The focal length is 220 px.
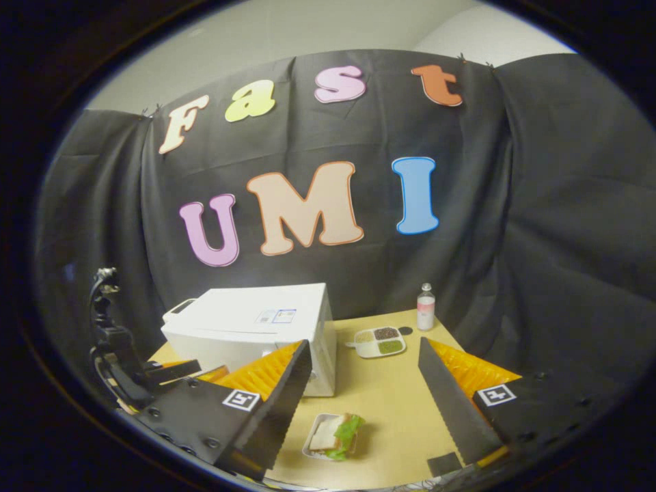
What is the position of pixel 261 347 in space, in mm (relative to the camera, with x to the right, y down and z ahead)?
(-145, 231, 390)

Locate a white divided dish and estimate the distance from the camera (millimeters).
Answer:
(380,342), 633 millimeters

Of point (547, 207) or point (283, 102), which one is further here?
point (283, 102)

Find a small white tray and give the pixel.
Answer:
[311, 445]

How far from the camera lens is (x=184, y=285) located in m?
0.845

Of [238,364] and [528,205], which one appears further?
[528,205]

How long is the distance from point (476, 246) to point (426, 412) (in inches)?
28.58

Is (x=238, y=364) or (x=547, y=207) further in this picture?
(x=547, y=207)

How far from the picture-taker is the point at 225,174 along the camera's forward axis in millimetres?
719

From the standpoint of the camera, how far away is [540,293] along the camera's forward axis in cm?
51.0

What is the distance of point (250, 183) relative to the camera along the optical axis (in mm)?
711

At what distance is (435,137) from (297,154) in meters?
0.509

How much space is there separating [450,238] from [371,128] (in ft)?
1.785

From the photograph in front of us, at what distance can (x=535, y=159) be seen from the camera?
48.1cm

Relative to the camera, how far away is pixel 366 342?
0.643m

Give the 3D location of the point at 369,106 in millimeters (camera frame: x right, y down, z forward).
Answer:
(124, -586, 640)

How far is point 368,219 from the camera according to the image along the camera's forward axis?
2.396 feet

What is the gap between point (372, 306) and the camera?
2.664 ft

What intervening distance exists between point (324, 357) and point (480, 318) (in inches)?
31.34
